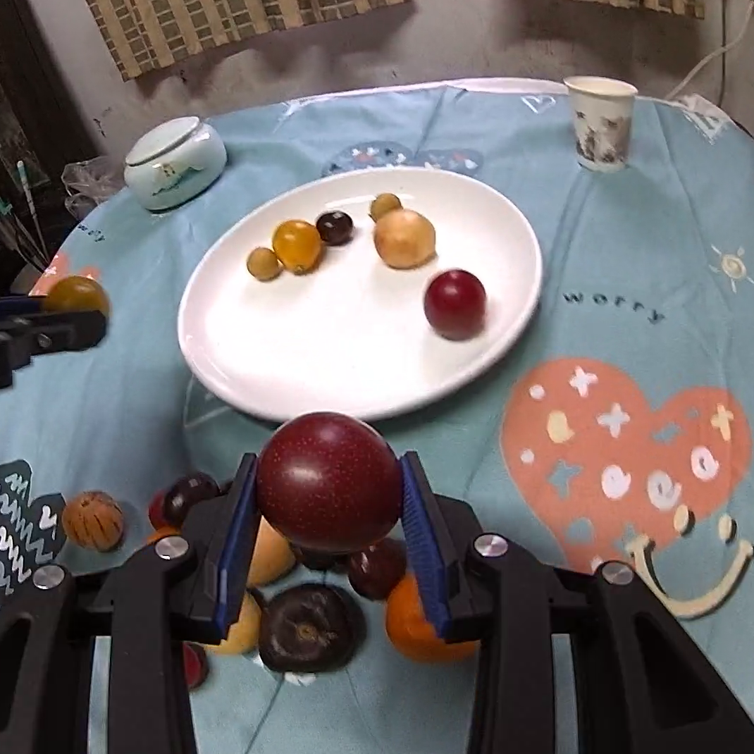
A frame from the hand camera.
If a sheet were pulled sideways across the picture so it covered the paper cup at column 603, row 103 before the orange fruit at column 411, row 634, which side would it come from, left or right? Right
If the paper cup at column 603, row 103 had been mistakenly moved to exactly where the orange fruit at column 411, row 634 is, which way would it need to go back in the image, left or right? Right
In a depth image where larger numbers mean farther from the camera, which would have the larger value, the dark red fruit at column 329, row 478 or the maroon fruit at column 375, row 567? The maroon fruit
